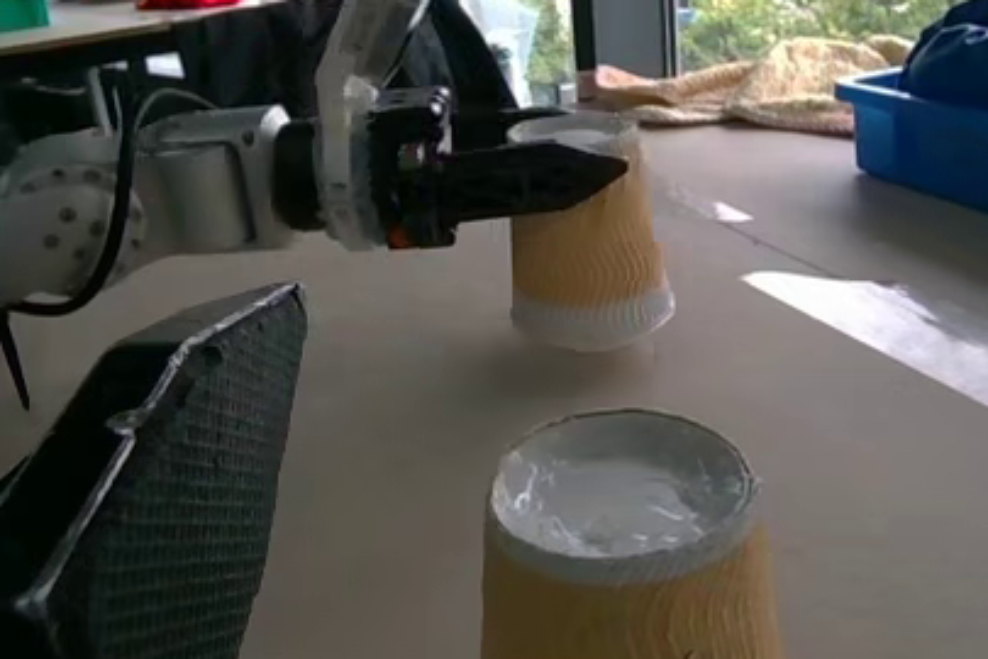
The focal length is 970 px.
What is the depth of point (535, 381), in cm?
39.9
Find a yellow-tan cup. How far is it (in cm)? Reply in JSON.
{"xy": [633, 643], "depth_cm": 17.1}
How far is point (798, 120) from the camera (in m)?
0.743
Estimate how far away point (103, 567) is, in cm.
6.2
